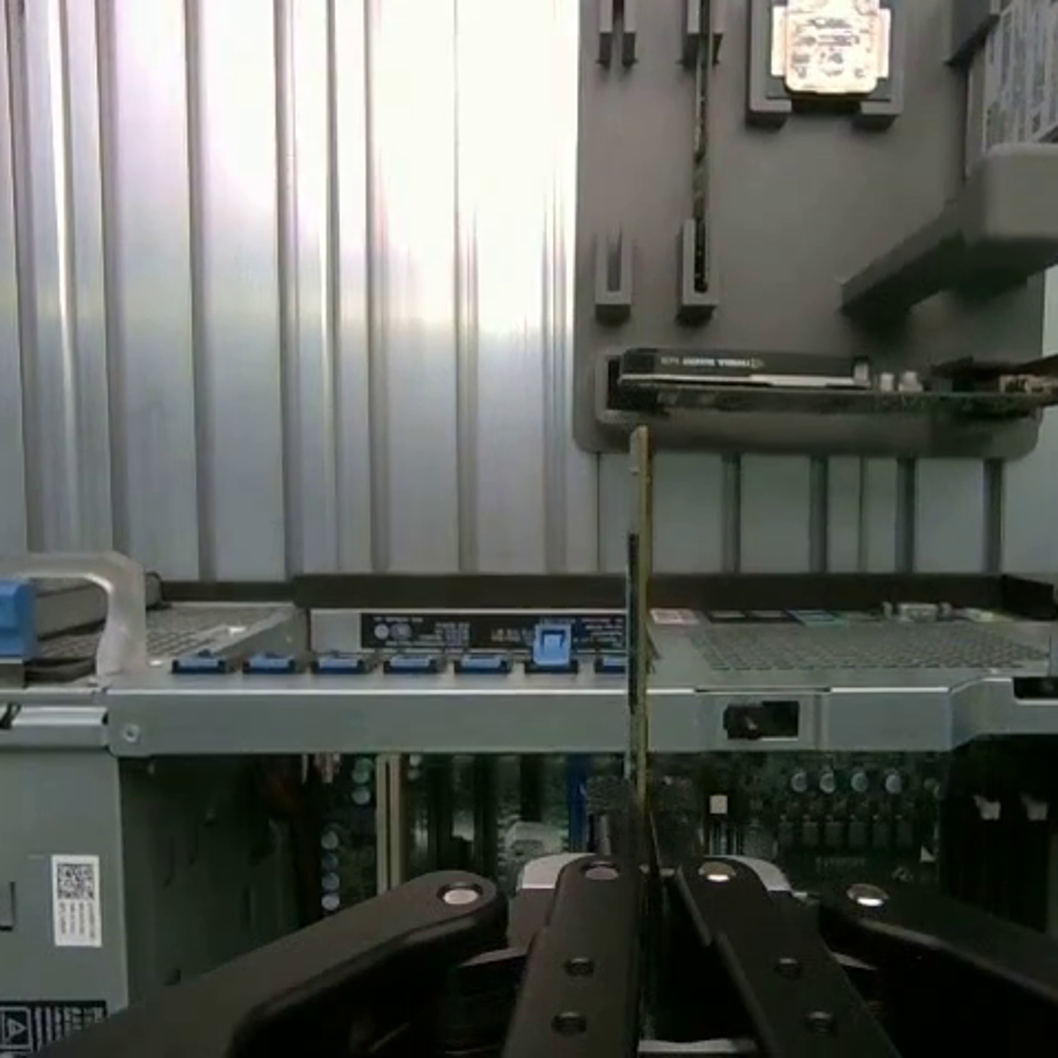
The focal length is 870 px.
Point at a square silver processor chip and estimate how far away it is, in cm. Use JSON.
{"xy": [829, 42], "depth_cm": 36.0}
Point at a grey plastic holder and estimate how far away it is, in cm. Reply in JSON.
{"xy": [117, 574], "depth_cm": 26.0}
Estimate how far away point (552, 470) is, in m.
0.39
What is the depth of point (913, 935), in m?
0.09
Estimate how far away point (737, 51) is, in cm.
37.1
